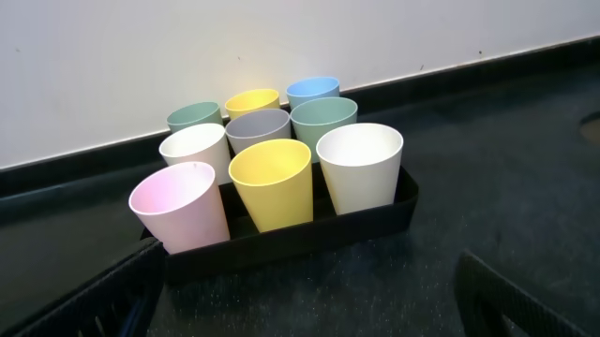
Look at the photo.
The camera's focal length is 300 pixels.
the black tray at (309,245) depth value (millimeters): 280
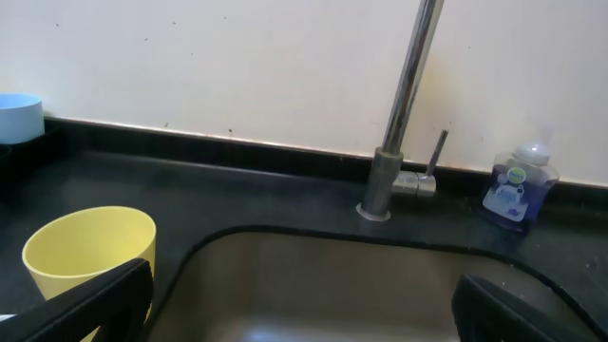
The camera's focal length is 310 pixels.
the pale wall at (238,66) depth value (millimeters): 450
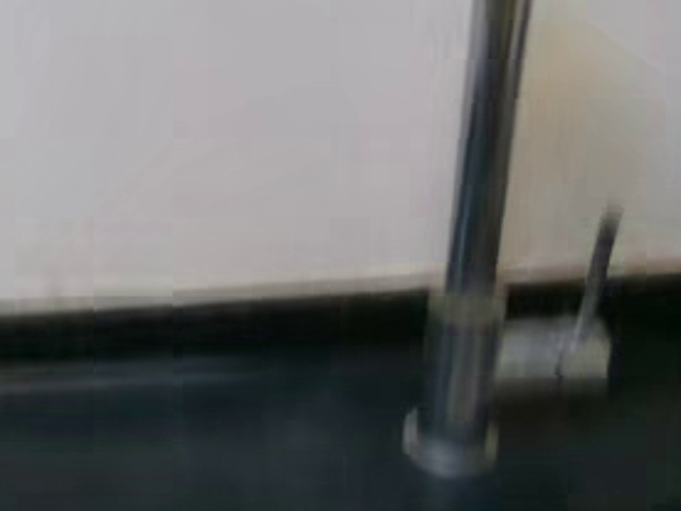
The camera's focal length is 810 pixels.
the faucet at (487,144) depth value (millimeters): 378
